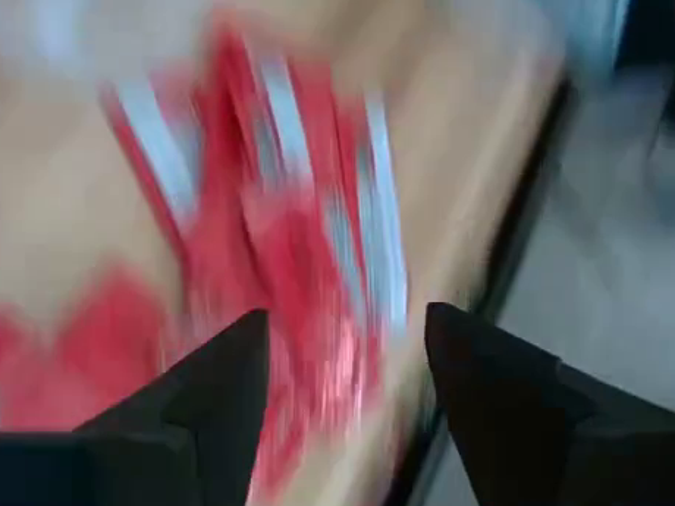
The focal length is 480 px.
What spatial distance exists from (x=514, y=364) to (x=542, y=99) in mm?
395

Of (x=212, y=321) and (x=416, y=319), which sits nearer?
(x=212, y=321)

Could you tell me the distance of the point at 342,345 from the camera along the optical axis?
27.1cm

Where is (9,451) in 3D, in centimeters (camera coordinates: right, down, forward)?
(-2.4, 1.4, 3.2)

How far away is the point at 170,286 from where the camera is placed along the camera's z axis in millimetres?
215

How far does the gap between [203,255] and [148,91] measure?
0.077 meters

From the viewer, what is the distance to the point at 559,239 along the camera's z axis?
422 millimetres

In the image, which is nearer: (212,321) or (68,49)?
(68,49)

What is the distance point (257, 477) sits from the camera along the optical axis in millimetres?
244

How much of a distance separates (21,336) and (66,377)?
0.025m

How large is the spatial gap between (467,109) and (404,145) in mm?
74

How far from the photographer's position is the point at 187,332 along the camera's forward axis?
0.220 meters

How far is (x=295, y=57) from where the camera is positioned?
0.829 ft

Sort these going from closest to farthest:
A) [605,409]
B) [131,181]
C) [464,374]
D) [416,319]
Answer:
[605,409]
[464,374]
[131,181]
[416,319]

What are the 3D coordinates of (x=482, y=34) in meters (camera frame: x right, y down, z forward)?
(0.106, -0.161, 0.356)

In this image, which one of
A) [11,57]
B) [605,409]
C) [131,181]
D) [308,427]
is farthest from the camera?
[308,427]

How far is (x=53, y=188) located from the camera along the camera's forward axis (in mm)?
182

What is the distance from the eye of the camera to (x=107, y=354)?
0.197 meters

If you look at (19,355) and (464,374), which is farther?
(19,355)

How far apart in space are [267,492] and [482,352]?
0.209 m

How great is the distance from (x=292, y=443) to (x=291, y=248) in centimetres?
10.8

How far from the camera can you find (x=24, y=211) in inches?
6.92

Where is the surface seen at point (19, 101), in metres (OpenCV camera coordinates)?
(-0.122, -0.058, 0.172)
